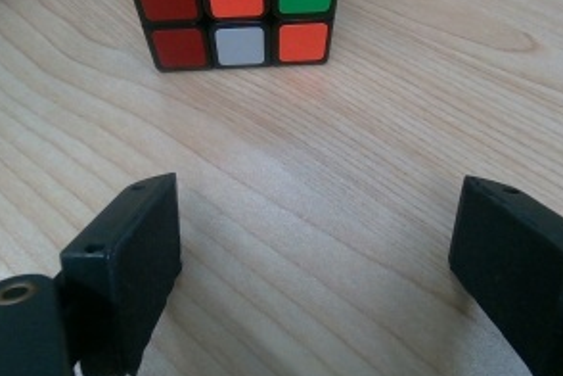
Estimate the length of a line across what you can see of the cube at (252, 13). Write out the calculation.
Actual size ~ 5.5 cm
Opposite edges: (138, 13), (334, 13)
Size in the image = 334 - 138 = 196 px
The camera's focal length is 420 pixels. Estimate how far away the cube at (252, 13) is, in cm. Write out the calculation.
Distance = focal length * actual size / size in the image = 420 * 5.5 / 196 = 11.8 cm
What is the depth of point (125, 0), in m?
0.15
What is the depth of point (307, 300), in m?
0.10
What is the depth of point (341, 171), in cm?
11.6
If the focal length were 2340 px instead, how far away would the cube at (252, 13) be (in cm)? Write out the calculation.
Distance = focal length * actual size / size in the image = 2340 * 5.5 / 196 = 65.7 cm
